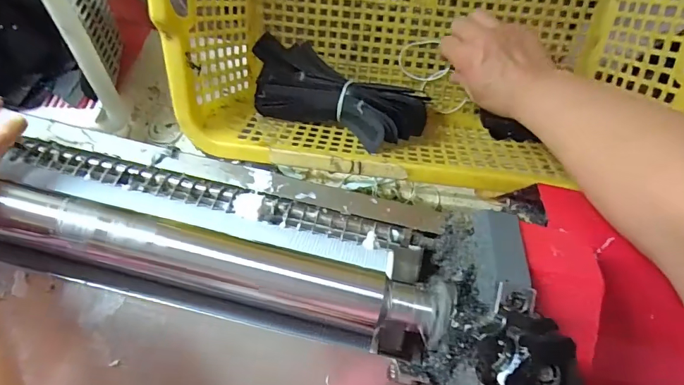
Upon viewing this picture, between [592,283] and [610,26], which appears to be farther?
[610,26]

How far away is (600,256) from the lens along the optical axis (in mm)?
320

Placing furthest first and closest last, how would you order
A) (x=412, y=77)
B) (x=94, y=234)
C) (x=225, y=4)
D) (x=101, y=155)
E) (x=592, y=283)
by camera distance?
(x=412, y=77)
(x=225, y=4)
(x=101, y=155)
(x=94, y=234)
(x=592, y=283)

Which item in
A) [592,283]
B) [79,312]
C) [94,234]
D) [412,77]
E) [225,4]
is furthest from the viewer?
[412,77]

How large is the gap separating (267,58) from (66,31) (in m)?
0.21

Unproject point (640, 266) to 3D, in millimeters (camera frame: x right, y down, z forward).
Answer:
(221, 55, 308)

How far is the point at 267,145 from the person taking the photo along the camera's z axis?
1.479 feet

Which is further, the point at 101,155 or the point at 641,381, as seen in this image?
the point at 101,155

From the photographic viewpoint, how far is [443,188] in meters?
0.53

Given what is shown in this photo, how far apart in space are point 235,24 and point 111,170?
0.738 feet

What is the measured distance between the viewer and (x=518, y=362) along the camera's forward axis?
0.19 meters

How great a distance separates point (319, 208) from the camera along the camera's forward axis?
378 mm

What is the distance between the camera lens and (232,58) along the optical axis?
49.4 cm

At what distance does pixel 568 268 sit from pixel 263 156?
0.30 meters

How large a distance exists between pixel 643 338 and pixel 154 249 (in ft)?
1.20

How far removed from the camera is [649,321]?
0.31 m

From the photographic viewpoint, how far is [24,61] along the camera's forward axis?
50.8cm

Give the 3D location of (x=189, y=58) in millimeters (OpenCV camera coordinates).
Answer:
(-155, -136, 422)

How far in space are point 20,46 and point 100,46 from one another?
110mm

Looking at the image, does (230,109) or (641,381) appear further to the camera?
(230,109)

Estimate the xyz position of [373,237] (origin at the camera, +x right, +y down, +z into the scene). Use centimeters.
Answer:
(2.7, 3.9, 36.1)

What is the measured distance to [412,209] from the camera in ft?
1.31

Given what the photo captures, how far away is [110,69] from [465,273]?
0.47 meters
